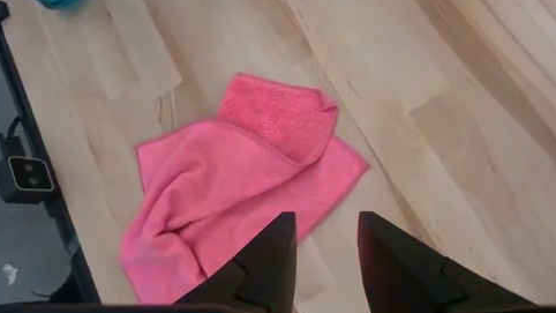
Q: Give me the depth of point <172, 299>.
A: It's 37.2 centimeters away.
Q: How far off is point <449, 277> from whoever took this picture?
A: About 6.6 centimeters from the camera.
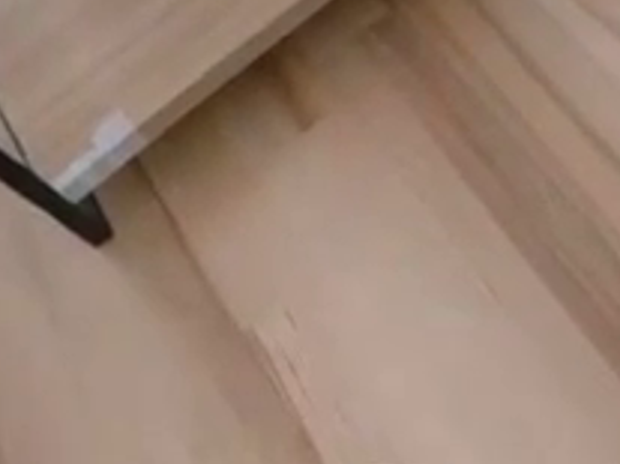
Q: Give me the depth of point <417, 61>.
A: It's 44.1 centimeters away.
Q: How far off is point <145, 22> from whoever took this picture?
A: About 44.7 centimeters from the camera.
